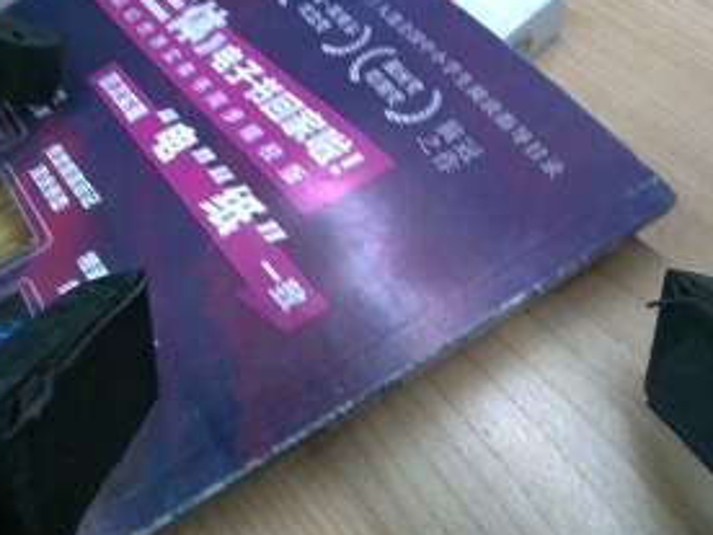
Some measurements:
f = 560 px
Q1. How far into the scene is the spot at [244, 419], counting from the camera (millimeters)? Just the number.
A1. 106

Q2. From where this photo was taken, how far away is the spot at [574, 365] (millimeters)? Just the number.
A2. 117

Q3. The spot at [148, 518] closer than the spot at [169, 197]?
A3. yes

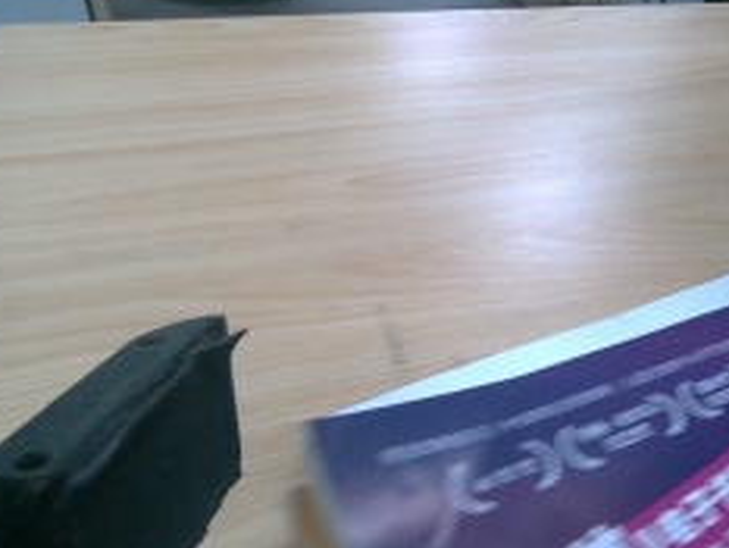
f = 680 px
Q4. How far into the scene is the spot at [455, 486], counting from the camera (millimeters)? Just the number.
A4. 164

Q5. From where this photo was taken, how far away is the spot at [314, 367] (millimeters)? Just the number.
A5. 237

Q6. The spot at [724, 286] closer than the spot at [142, 129]?
A6. yes

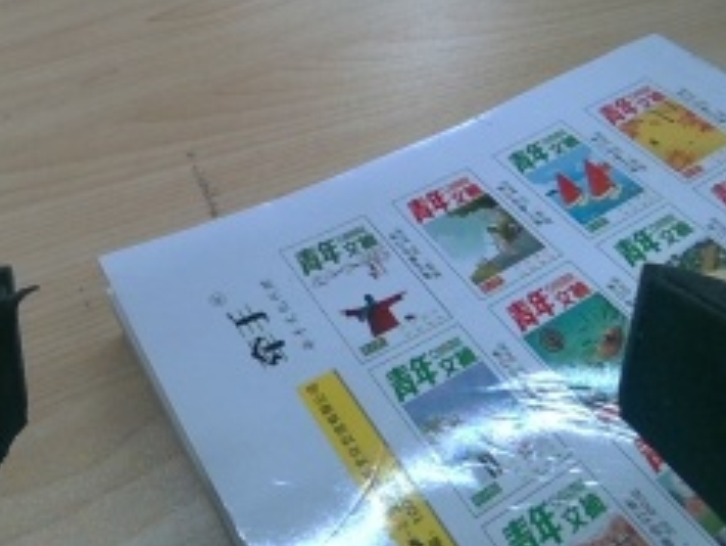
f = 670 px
Q7. How far into the scene is the spot at [580, 391], counting from the camera (millimeters)? Just the number.
A7. 148

Q8. From where this photo was taken, how far away is the spot at [274, 292] (millimeters)? Just the number.
A8. 153

Q9. The spot at [151, 222] closer than the spot at [491, 84]?
A9. yes

